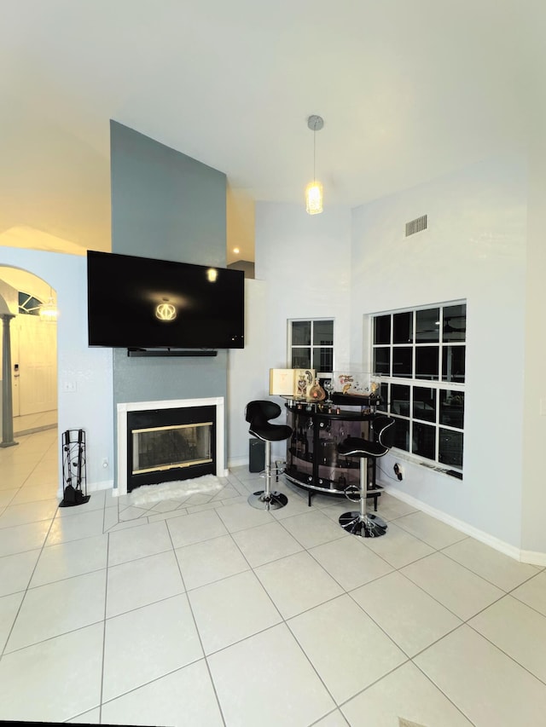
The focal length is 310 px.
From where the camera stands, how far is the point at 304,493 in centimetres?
336

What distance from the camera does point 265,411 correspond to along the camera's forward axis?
3541 millimetres

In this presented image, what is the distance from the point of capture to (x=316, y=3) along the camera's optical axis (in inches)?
70.1

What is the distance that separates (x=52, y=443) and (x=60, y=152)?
14.4 ft

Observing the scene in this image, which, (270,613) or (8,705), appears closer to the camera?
(8,705)

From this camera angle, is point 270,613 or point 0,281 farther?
point 0,281

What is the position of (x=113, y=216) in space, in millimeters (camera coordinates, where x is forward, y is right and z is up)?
(3199, -1658, 1538)

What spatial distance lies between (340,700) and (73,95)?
4790 millimetres

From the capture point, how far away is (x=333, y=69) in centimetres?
217

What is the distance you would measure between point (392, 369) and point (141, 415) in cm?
291

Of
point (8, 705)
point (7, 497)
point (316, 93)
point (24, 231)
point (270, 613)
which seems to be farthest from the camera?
point (24, 231)

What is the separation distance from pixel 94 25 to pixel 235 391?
11.3 feet

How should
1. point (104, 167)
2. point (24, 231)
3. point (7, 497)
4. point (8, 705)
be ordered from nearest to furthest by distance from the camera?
point (8, 705) → point (7, 497) → point (104, 167) → point (24, 231)

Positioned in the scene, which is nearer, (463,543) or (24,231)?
(463,543)

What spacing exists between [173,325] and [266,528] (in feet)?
7.27

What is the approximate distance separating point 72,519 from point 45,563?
64cm

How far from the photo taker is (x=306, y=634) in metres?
1.66

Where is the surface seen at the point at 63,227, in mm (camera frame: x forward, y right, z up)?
(5273, -3598, 2345)

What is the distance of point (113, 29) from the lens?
218cm

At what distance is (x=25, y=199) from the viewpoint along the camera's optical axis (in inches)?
179

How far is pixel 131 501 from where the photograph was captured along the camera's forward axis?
123 inches

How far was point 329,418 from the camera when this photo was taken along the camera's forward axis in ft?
10.1

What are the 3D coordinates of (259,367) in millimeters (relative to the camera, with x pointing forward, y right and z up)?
(4207, -181, -58)
